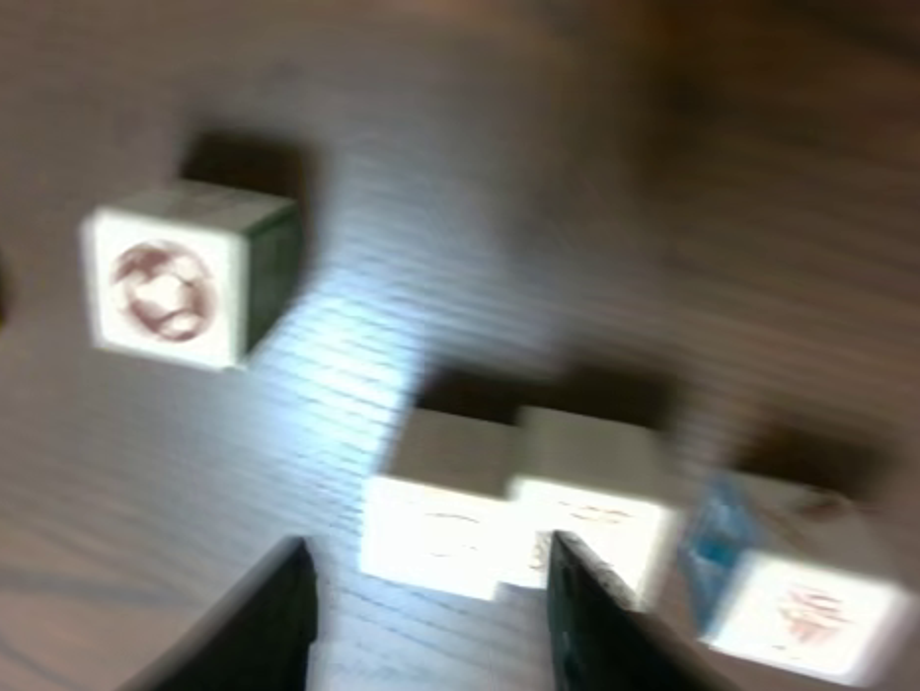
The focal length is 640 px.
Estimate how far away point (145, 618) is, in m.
0.213
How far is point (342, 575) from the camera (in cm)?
18.9
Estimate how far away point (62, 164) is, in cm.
15.1
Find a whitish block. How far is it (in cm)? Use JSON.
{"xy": [804, 605], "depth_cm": 12.8}
